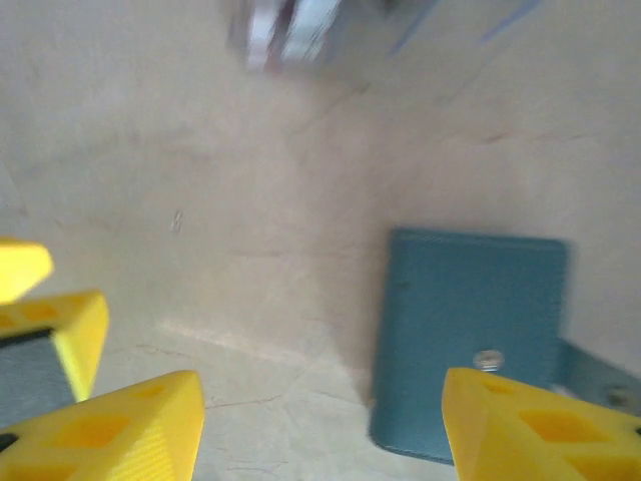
In this picture, how far from the camera is the point at [134, 95]? Roughly is fine.
20 centimeters
In this picture, how far from the camera is the point at [387, 158]? Roughly is fine.
19 centimeters
In this picture, how far from the camera is the point at [475, 61]? Roughly is fine.
18 centimeters
